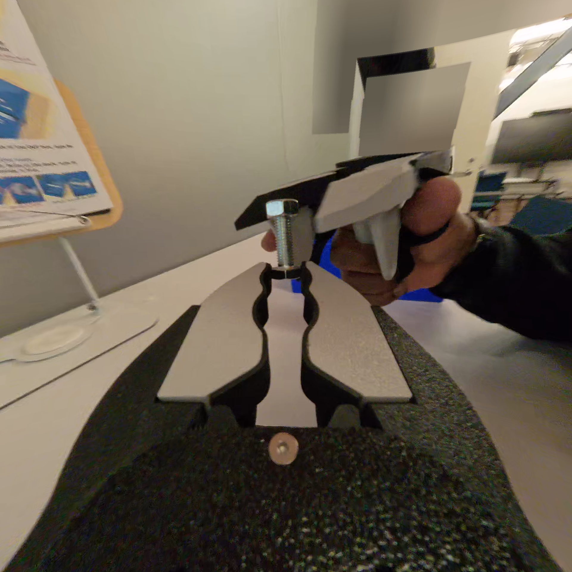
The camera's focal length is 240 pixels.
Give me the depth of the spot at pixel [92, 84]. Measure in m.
Around 0.430 meters.

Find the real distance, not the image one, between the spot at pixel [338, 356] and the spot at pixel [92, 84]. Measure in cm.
approx 63.6 centimeters

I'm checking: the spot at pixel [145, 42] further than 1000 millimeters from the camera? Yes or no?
no

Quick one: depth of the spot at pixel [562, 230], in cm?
It's about 64.0 centimeters away.

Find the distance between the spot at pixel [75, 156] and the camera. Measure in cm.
It's roughly 36.2 centimeters from the lens.

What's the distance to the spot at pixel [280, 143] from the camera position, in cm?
It's roughly 99.1 centimeters from the lens.

